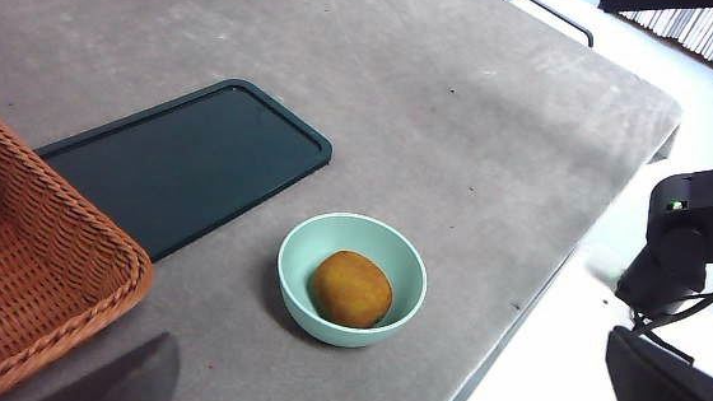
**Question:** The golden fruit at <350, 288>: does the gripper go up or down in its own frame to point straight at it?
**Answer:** down

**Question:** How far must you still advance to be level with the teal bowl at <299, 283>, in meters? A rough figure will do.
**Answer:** 0.33m

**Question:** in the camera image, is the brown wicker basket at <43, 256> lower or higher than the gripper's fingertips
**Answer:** higher

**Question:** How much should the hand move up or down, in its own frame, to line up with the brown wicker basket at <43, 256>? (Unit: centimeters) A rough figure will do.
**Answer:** 12cm down

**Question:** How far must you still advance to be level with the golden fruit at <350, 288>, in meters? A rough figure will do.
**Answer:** 0.30m

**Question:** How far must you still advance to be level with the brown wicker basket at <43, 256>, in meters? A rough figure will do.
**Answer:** 0.30m

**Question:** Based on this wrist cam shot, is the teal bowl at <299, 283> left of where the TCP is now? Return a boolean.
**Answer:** true

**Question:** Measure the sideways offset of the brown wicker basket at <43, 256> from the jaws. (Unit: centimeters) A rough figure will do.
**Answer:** 27cm left

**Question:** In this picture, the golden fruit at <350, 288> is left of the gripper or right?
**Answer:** left

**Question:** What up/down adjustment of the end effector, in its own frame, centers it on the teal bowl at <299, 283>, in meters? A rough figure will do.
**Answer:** 0.16m down

